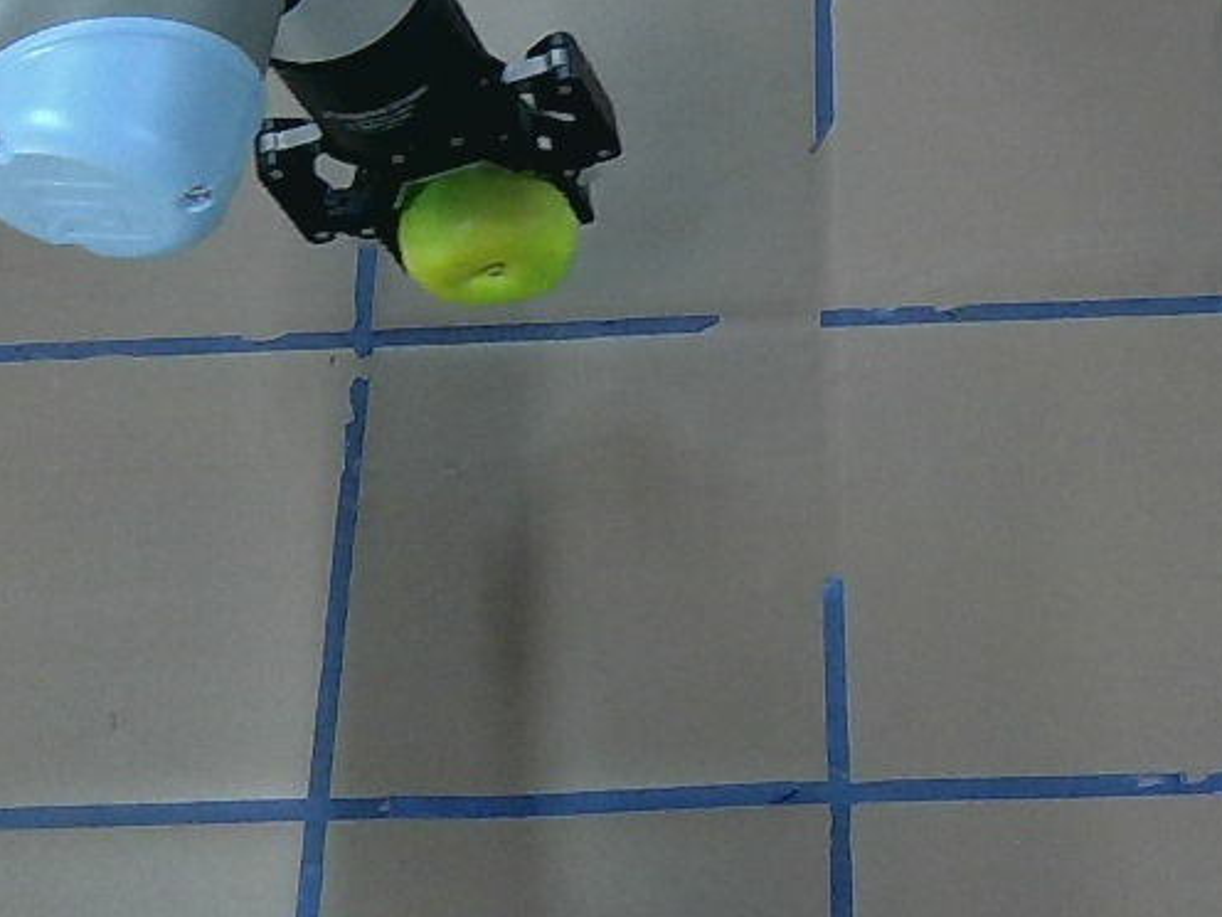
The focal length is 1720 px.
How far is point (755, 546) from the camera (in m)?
0.835
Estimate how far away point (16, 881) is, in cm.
78.8
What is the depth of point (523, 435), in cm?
86.5
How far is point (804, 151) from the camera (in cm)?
92.4
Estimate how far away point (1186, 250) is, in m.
0.887
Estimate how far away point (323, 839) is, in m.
0.791
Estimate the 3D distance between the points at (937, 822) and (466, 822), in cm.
21.5
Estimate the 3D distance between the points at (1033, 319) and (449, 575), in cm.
31.8
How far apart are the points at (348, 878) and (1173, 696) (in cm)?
38.6
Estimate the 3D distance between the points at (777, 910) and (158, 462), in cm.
38.3
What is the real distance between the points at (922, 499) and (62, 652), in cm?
42.3
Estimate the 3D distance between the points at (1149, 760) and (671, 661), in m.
0.225
